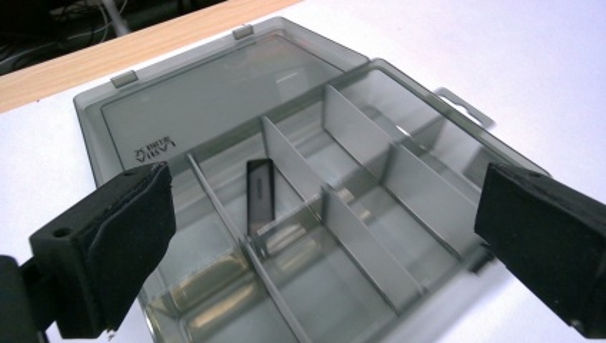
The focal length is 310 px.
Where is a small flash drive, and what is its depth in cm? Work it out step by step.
Pixel: (260, 196)
Edges: (248, 197), (273, 196)
Size in pixels = sqrt((273 - 248)^2 + (197 - 196)^2) = 25 px
Actual size ≈ 1.6 cm
Depth = focal length * actual size / size in pixels = 310 * 1.6 / 25 = 19.8 cm
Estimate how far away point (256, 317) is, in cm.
15.8
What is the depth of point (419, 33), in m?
0.30
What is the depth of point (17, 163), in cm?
22.0
